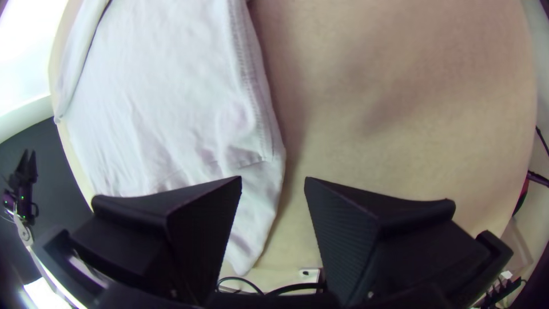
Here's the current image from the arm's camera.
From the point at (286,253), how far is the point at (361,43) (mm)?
212

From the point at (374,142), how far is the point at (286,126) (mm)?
65

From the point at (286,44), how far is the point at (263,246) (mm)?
199

